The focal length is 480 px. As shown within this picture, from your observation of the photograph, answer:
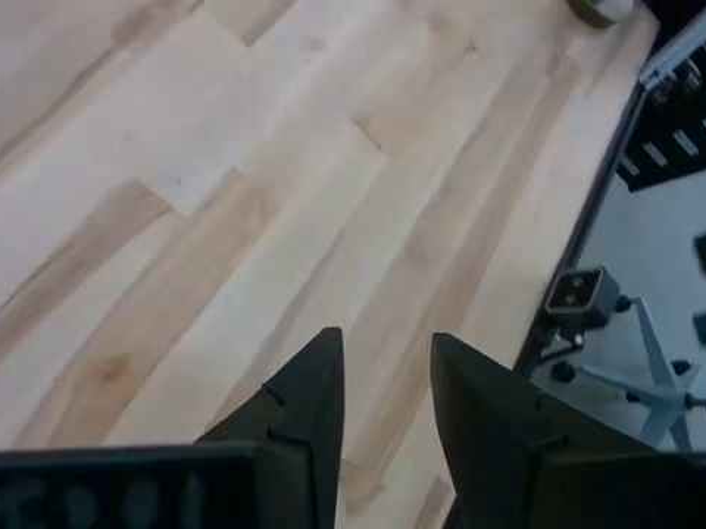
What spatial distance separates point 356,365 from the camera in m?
0.336

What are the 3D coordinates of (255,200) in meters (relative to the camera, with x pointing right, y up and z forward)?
(-0.067, 0.043, 0.324)

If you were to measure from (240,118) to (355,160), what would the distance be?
3.52 inches

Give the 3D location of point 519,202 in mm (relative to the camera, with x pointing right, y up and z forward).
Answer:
(151, 56, 431)

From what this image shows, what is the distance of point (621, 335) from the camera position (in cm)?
169.2

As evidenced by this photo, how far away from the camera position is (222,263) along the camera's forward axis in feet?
1.007

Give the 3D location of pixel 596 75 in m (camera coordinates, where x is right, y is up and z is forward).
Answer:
(0.262, 0.203, 0.512)

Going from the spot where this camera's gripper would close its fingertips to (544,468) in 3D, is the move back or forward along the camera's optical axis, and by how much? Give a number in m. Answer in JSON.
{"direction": "back", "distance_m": 0.051}

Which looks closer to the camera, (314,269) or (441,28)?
(314,269)

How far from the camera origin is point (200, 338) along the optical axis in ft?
0.963

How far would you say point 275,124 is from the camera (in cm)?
34.0

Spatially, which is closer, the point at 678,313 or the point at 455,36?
the point at 455,36

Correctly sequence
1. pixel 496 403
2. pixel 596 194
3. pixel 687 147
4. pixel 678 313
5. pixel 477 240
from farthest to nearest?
pixel 678 313 > pixel 687 147 > pixel 596 194 > pixel 477 240 > pixel 496 403

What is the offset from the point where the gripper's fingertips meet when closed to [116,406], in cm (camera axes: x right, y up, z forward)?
(-14.4, -6.1, 15.8)

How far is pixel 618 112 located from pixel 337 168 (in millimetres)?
354

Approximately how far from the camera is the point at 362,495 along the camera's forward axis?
322mm

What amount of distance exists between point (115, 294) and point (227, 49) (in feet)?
0.608

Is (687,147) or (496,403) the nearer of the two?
(496,403)

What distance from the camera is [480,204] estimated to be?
1.347 feet

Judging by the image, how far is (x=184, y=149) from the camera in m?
0.309

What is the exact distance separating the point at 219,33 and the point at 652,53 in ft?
1.684

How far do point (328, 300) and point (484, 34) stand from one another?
30.2 centimetres

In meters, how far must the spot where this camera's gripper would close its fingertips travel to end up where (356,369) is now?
0.233

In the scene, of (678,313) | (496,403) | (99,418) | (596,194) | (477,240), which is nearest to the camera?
(496,403)

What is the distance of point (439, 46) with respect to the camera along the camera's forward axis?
0.421 m

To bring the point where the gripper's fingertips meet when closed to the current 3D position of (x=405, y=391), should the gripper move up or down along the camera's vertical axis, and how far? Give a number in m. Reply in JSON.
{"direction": "down", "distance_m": 0.073}

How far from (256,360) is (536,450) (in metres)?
0.263
